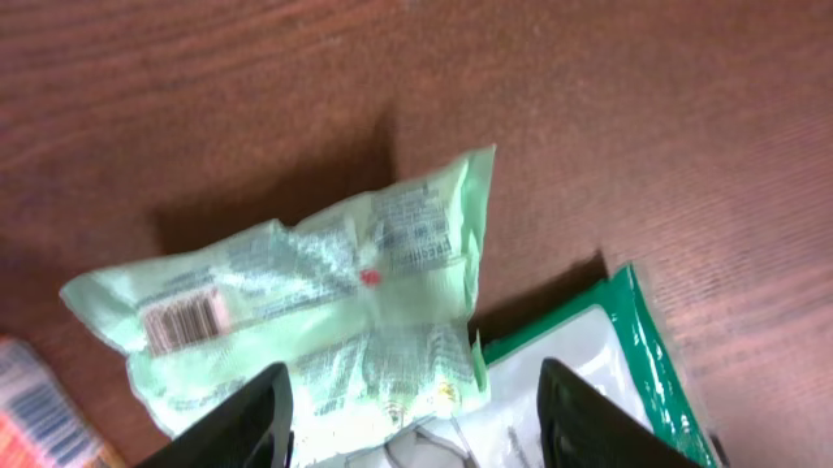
Drawing a vertical divider line midway between the pale green printed pouch and the barcode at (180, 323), which side of it is the pale green printed pouch on, right or left?
Right
Answer false or true: in the wrist camera view, the gripper is to the right of the barcode.
True
